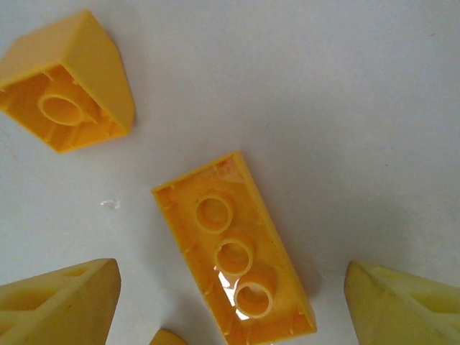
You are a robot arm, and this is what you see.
[request] Suppose someone nudged the small yellow sloped lego at [68, 83] closer to the gripper. In the camera's view, would it shift right or left?
[reply] right
[request] If the camera were level and pointing due north, would the small yellow sloped lego at [68, 83] be toward the west or east?
[reply] west
